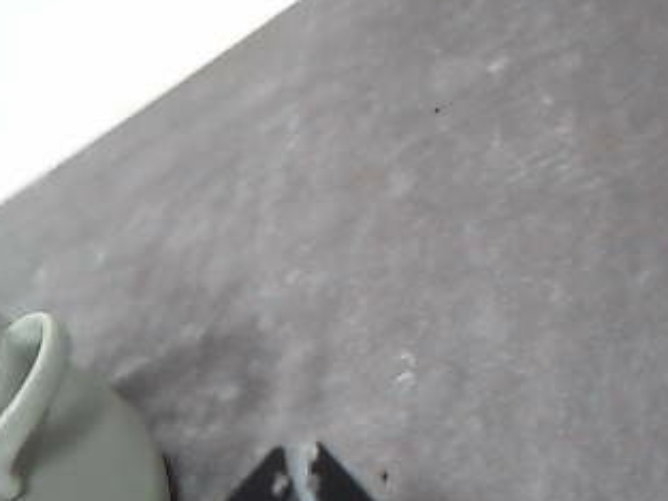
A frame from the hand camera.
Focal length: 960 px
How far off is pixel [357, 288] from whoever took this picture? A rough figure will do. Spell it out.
Four hundred sixty-seven millimetres
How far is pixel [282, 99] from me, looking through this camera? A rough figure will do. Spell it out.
Six hundred eighty millimetres
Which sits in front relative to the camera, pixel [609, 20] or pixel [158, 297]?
Pixel [609, 20]
